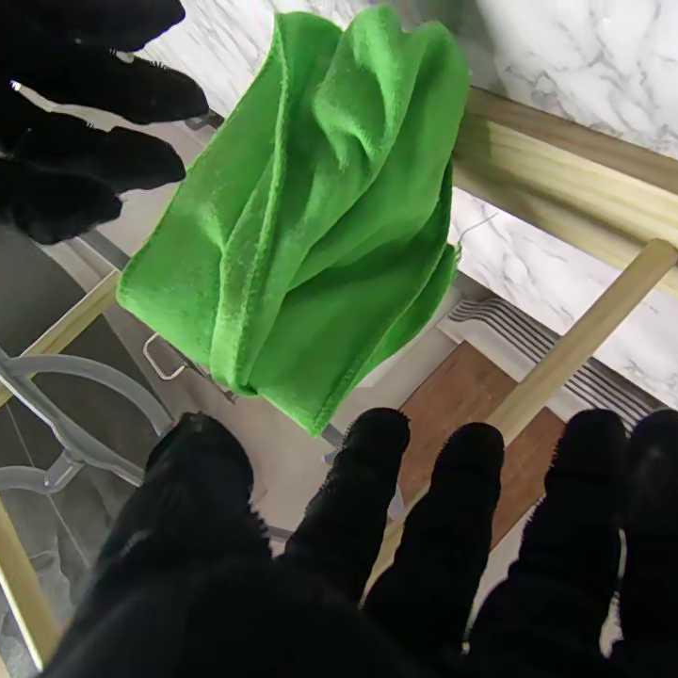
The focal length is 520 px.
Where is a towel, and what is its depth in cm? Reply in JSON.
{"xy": [290, 271], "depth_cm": 24.5}
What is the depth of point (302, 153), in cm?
24.0
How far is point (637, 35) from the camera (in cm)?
17.8
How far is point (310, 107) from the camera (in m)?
0.241
